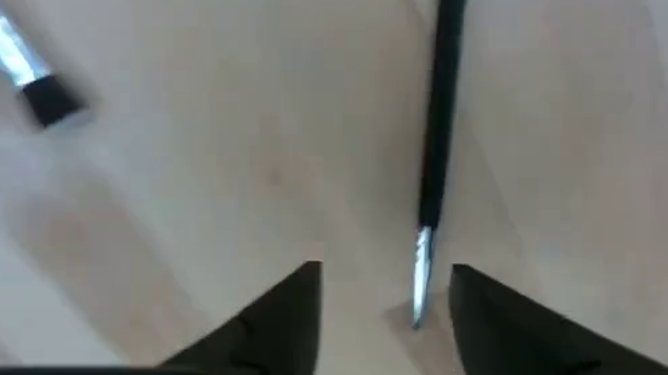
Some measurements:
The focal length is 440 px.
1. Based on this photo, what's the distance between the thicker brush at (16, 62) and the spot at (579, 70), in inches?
My estimate is 5.3 in.
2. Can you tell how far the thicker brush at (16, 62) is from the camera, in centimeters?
About 11.0 cm from the camera.
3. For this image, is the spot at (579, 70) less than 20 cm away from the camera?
Yep.
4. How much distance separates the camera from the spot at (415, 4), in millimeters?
I'd estimate 97 mm.
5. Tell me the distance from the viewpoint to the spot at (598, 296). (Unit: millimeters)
Around 120 mm.
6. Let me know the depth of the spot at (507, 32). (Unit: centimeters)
Roughly 9.7 cm from the viewpoint.
